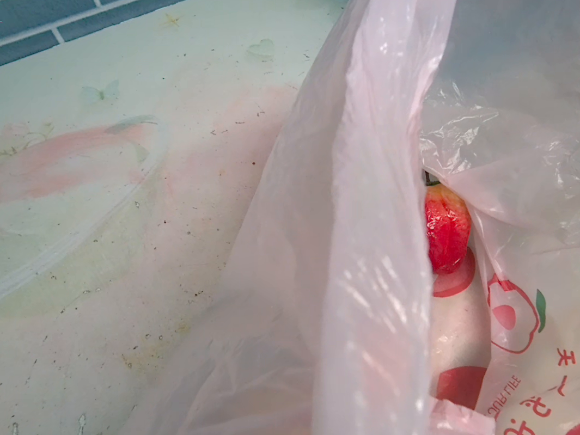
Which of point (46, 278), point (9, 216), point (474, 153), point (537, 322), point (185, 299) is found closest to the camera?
point (537, 322)

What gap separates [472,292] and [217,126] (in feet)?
1.035

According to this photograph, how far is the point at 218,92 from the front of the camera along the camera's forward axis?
470 mm

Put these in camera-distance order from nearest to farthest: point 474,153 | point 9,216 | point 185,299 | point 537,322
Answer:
point 537,322, point 474,153, point 185,299, point 9,216

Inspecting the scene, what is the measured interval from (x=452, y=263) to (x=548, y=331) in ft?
0.279

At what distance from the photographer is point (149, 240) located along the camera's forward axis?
36.5 centimetres

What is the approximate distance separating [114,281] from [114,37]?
33.9 cm

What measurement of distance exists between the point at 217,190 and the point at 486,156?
25.4 cm

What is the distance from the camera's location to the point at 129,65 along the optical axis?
51.0 centimetres

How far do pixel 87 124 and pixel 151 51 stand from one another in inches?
4.96

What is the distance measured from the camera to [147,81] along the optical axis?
0.490 meters

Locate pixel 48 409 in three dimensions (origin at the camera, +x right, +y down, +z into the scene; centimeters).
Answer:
(-17.7, 13.5, 29.2)

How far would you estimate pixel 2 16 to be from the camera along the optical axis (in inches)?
20.80

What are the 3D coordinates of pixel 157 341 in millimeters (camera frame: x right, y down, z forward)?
(-104, 96, 310)

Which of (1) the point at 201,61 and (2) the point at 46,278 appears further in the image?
(1) the point at 201,61

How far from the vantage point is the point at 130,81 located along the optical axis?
1.622 feet

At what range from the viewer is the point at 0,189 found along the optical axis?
41.8 centimetres

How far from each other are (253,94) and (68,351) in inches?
12.08

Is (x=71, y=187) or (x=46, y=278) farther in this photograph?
(x=71, y=187)

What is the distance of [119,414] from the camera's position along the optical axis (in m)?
0.283

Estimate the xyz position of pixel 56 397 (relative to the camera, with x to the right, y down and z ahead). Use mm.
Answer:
(-173, 129, 297)

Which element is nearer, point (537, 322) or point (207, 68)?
point (537, 322)

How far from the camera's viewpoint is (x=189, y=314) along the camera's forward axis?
319mm
